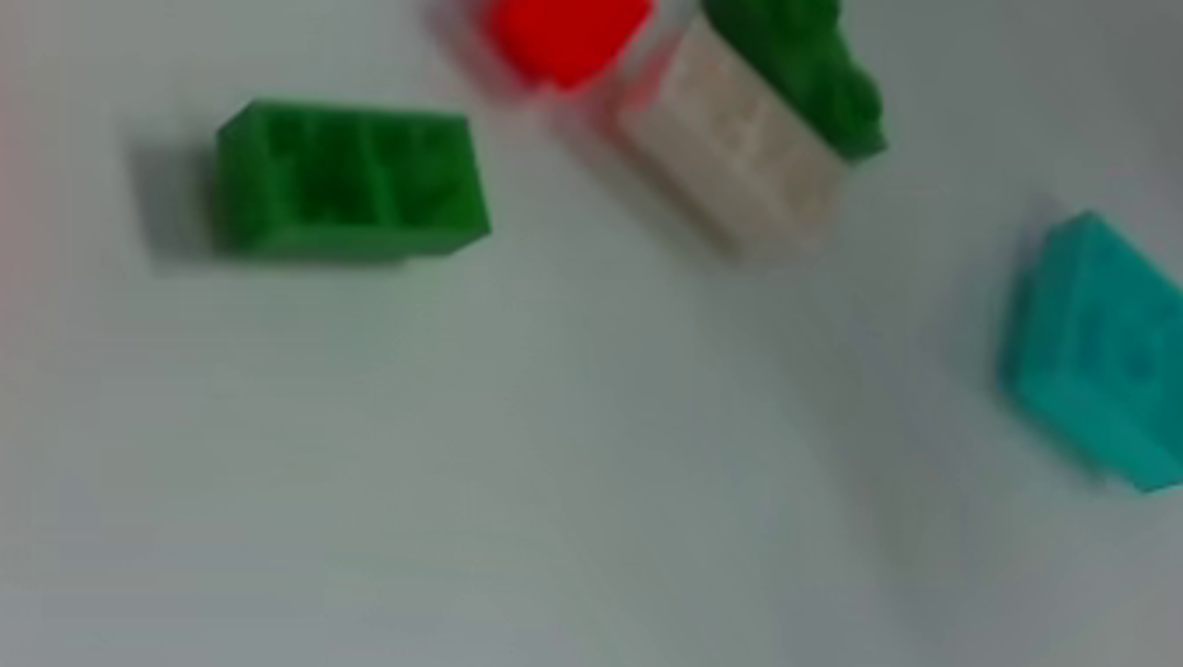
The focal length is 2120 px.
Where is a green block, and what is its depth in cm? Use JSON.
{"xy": [319, 183], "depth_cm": 25.0}
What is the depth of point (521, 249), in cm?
27.6
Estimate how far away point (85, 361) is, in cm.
23.4
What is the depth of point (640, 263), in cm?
28.7
